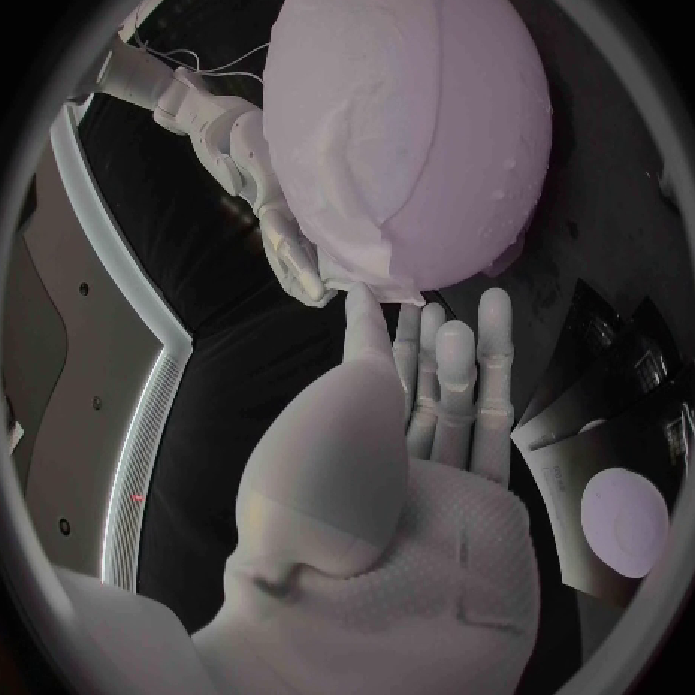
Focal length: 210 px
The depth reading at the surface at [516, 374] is 180mm.
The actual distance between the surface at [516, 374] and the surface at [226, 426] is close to 938mm.
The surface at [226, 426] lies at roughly 751mm from the camera.
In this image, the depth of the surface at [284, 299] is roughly 1054mm.
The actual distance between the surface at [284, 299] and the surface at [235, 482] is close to 743mm.
